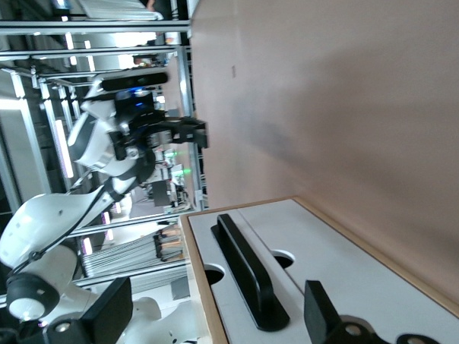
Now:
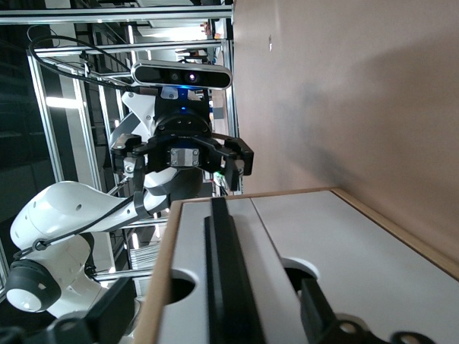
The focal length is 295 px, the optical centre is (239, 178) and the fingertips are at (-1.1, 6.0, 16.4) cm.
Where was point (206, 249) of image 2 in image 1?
[221, 249]
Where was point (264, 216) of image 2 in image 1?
[251, 223]
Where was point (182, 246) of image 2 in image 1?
[203, 248]
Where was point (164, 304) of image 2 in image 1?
[209, 284]
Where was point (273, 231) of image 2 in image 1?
[260, 233]
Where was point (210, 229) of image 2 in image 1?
[221, 236]
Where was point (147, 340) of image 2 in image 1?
[211, 301]
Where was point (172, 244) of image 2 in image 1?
[196, 248]
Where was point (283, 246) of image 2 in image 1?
[270, 242]
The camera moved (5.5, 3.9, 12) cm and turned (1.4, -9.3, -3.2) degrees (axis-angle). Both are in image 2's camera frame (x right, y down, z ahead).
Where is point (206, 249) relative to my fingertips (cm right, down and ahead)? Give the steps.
In image 1: (221, 249)
Lens distortion: small
Corrected for the turn = (221, 249) rotated by (-1.4, 9.3, 3.2) degrees = (265, 257)
Shift in x = 265 − 206 = 59 px
Pixels from centre = 265 − 239 = 26 px
Depth = (focal length × move right − pixels from centre × move ahead) ÷ shift = (295 × 5.5 − 26 × 12) ÷ 59 = (1622.5 − 312) ÷ 59 = 1310.5 ÷ 59 = 22.2 cm
Right of the camera = (x − centre x) × depth ÷ focal length = (206 − 239) × 22.2 ÷ 295 = -2.5 cm
Down from the camera = (y − centre y) × depth ÷ focal length = (249 − 178) × 22.2 ÷ 295 = 5.3 cm
Offset = (right, down, depth) − fingertips = (-2.5, 5.3, 22.2) − (-1.1, 6.0, 16.4) = (-1.4, -0.7, 5.8) cm
Between the fingers? no
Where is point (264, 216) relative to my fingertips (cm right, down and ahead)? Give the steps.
In image 1: (251, 223)
Lens distortion: small
Corrected for the turn = (251, 223) rotated by (-1.4, 9.3, 3.2) degrees = (297, 233)
Shift in x = 297 − 264 = 33 px
Pixels from centre = 297 − 239 = 58 px
Depth = (focal length × move right − pixels from centre × move ahead) ÷ shift = (295 × 5.5 − 58 × 12) ÷ 33 = (1622.5 − 696) ÷ 33 = 926.5 ÷ 33 = 28.1 cm
Right of the camera = (x − centre x) × depth ÷ focal length = (264 − 239) × 28.1 ÷ 295 = 2.4 cm
Down from the camera = (y − centre y) × depth ÷ focal length = (216 − 178) × 28.1 ÷ 295 = 3.6 cm
Offset = (right, down, depth) − fingertips = (2.4, 3.6, 28.1) − (-1.1, 6.0, 16.4) = (3.5, -2.4, 11.7) cm
Between the fingers? no
